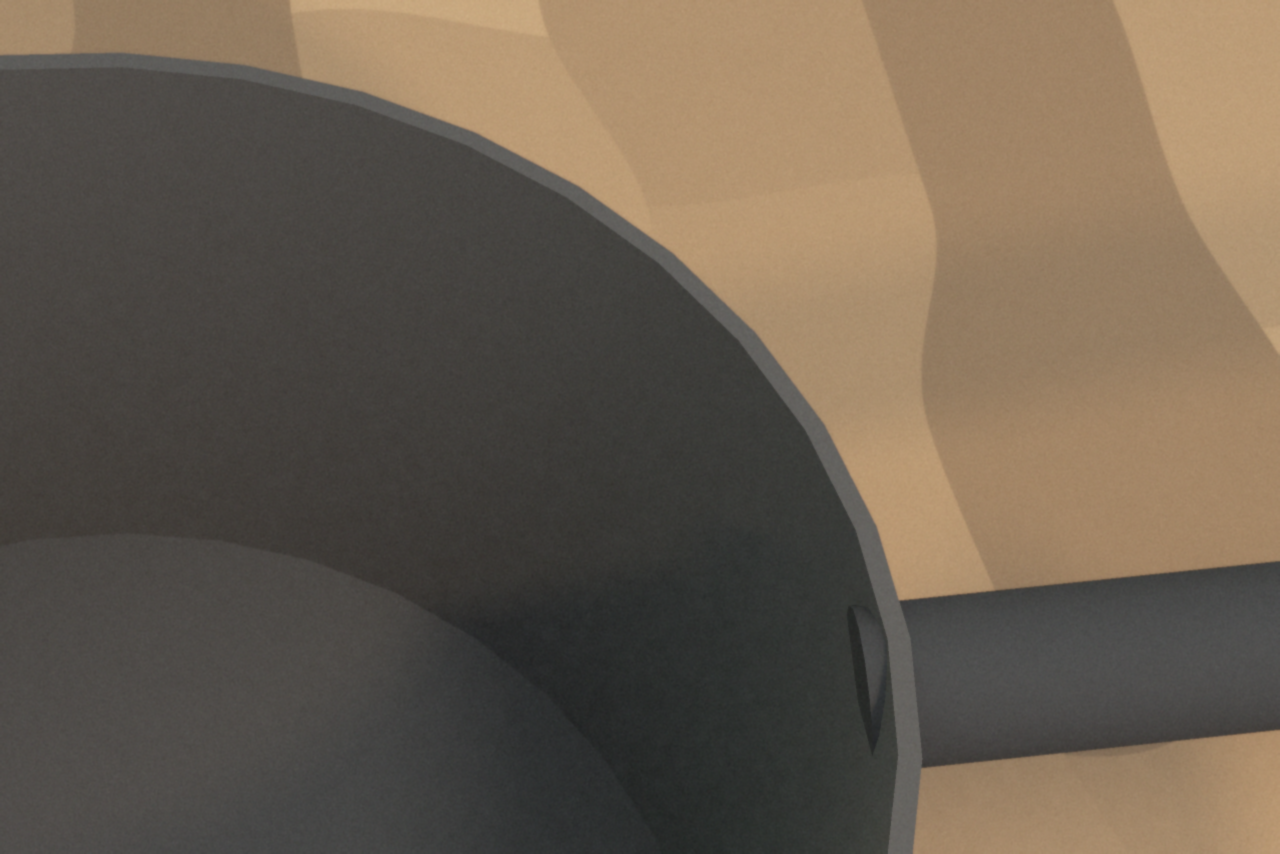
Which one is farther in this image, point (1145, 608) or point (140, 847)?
point (140, 847)

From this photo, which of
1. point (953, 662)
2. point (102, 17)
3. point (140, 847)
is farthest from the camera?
point (102, 17)

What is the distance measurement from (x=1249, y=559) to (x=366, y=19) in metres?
0.217

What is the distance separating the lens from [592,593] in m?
0.403

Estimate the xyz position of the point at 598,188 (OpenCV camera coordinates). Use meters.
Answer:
(-0.009, -0.049, 0.513)

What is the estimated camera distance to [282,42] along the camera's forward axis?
52.5 cm

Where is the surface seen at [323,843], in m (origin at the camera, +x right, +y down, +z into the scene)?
(-0.052, 0.068, 0.407)

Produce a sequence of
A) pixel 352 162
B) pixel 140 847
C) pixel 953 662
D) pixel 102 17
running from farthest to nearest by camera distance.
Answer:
pixel 102 17
pixel 140 847
pixel 352 162
pixel 953 662

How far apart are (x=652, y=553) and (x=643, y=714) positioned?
3.6cm

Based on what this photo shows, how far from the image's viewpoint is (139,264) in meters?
0.385

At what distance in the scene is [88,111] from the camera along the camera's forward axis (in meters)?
0.359

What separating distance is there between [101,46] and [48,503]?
0.129 meters

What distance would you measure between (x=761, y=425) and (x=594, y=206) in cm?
4.0

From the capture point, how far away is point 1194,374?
0.507 m

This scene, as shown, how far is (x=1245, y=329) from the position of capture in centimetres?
51.7

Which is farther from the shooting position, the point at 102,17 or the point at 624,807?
the point at 102,17

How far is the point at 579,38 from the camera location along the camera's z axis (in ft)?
1.772

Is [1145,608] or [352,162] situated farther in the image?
[352,162]

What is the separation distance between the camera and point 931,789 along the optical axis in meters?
0.436

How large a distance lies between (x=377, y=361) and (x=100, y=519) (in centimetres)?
7.0

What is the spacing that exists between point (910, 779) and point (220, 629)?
0.166 meters

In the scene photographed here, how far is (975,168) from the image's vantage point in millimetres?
534

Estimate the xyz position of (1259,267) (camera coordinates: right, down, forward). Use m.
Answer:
(0.132, -0.034, 0.529)
